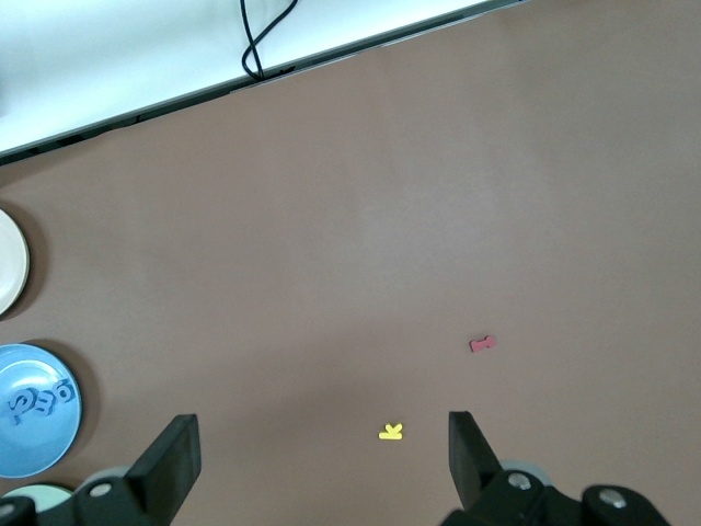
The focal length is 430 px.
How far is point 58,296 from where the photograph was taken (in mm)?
656

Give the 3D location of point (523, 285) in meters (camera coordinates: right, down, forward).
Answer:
(0.249, 0.030, 0.619)

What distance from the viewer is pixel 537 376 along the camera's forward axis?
61.4 cm

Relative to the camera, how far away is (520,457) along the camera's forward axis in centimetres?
61.2

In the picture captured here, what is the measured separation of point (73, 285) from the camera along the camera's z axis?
2.149 feet

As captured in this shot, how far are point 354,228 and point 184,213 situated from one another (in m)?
0.262

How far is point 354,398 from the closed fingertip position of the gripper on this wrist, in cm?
48.4

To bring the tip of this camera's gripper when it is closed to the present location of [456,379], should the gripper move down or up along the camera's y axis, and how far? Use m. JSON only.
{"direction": "down", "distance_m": 0.109}

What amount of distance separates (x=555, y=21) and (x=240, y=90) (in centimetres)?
48.6

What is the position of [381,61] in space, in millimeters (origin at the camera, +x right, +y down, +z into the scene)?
(44, -307, 639)

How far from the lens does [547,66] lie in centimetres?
62.5

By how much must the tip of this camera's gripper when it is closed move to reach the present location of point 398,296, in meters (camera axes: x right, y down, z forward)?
(0.078, -0.013, 0.464)

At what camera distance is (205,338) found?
642mm

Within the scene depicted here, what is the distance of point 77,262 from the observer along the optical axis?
2.152 ft

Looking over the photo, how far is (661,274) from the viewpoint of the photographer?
23.96 inches

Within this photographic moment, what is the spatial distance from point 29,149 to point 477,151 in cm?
70.7

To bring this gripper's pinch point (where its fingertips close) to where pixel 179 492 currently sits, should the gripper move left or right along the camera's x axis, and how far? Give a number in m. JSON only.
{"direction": "left", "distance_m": 0.044}

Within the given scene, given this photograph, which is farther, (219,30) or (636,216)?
(219,30)

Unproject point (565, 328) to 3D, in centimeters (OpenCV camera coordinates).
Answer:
(31.0, 9.2, 61.4)

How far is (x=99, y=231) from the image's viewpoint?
2.150ft

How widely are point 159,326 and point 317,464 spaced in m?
0.317

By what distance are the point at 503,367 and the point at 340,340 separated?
242 millimetres

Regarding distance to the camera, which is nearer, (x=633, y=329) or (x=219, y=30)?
(x=633, y=329)

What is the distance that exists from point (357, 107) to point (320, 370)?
0.399 meters
